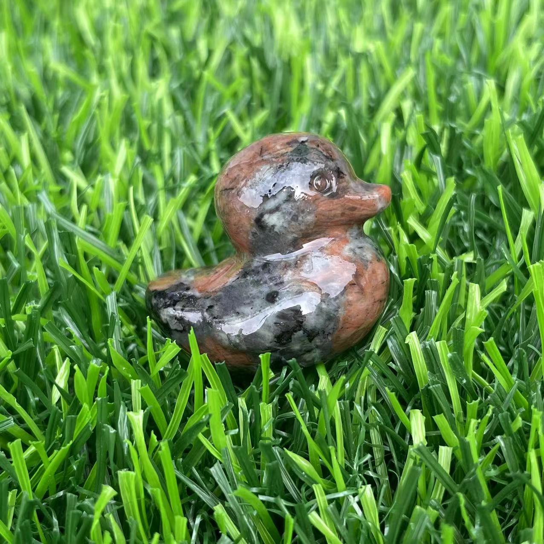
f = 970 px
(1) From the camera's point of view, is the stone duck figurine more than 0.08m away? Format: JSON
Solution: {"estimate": true}
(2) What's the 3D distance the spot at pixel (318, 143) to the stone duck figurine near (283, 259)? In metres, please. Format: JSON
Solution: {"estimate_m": 0.019}
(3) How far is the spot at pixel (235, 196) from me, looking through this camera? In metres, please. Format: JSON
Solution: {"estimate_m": 0.150}
